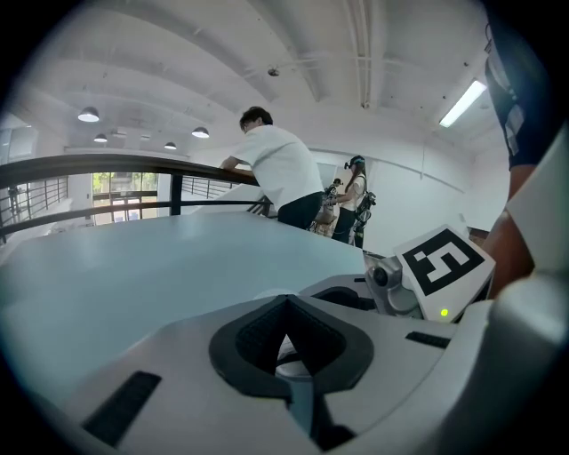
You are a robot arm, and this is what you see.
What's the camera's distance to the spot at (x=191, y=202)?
2.4 ft.
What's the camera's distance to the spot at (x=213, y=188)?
15.1 ft.
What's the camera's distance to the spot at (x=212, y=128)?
13.4 ft.
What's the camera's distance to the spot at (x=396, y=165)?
7.6 ft.
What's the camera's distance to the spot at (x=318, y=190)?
2.8 ft.
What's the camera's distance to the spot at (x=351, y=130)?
8.3 ft.
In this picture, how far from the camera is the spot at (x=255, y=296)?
0.8 ft.
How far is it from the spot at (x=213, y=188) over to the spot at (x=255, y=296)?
17.6 ft.
